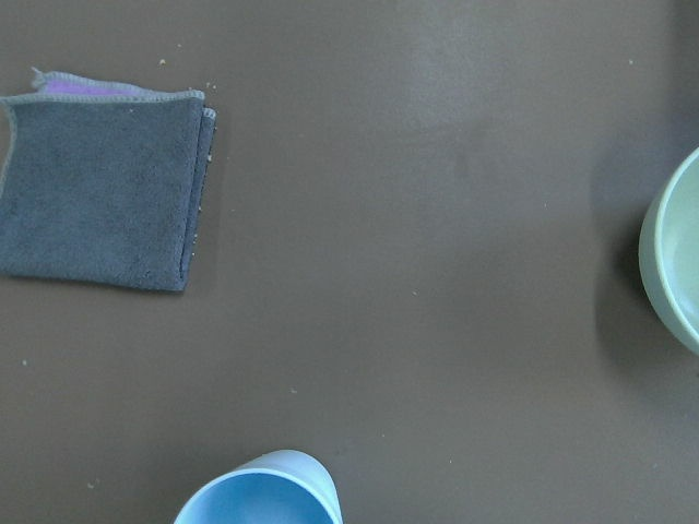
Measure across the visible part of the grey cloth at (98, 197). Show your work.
Actual size ≈ 11.8 cm
Endpoints: (90, 280), (109, 94)
Apparent size = √((109 − 90)² + (280 − 94)²) = 187 px
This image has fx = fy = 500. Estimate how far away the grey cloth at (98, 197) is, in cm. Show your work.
Distance = focal length × actual size ÷ apparent size = 500 × 11.8 ÷ 187 = 31.6 cm
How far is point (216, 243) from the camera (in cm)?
31.2
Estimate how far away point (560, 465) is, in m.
0.285
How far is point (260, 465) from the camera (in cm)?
22.8
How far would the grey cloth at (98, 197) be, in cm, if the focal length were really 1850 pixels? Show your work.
Distance = focal length × actual size ÷ apparent size = 1850 × 11.8 ÷ 187 = 116.7 cm
